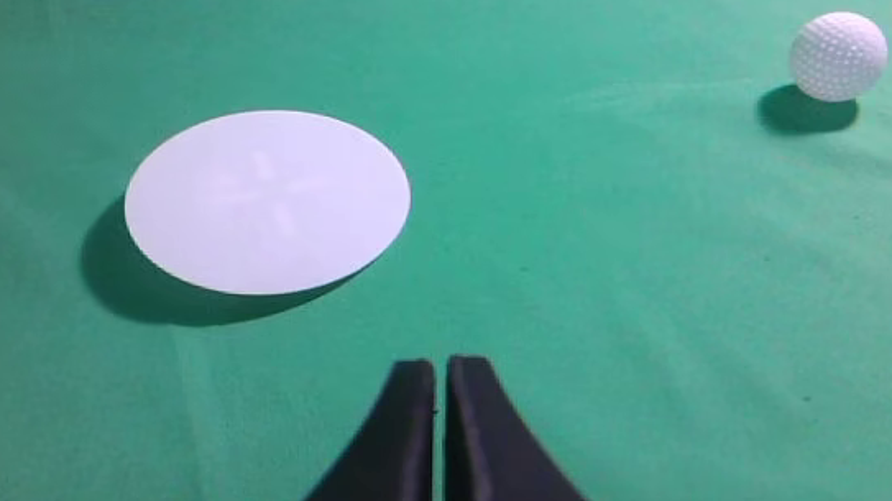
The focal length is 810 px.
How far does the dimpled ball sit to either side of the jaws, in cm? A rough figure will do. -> 17 right
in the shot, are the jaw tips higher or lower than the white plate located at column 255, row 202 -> lower
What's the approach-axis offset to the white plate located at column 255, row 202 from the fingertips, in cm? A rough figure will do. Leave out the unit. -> 22
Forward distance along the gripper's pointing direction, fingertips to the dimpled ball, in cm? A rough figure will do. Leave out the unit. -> 25
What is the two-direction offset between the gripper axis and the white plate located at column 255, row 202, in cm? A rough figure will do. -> 8 left; 5 down
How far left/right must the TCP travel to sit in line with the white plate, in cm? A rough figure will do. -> 8 left
